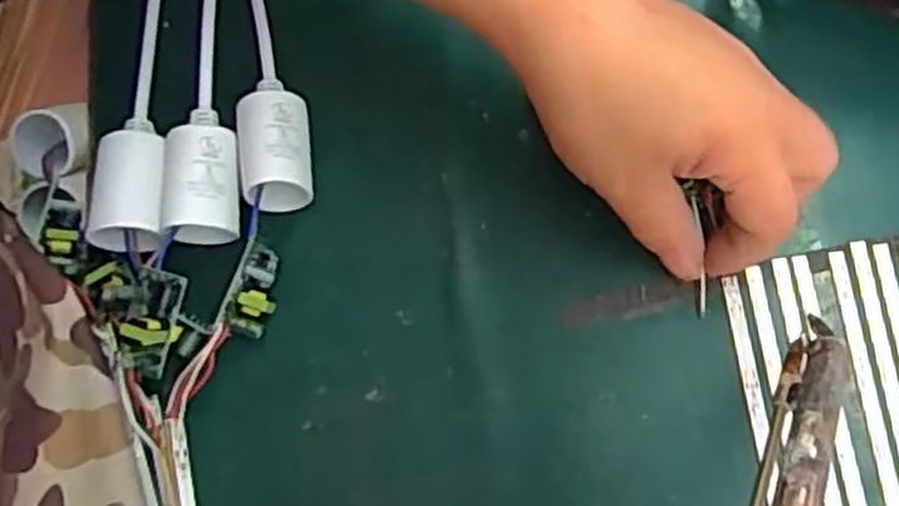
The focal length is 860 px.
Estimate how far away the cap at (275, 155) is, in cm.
34.7
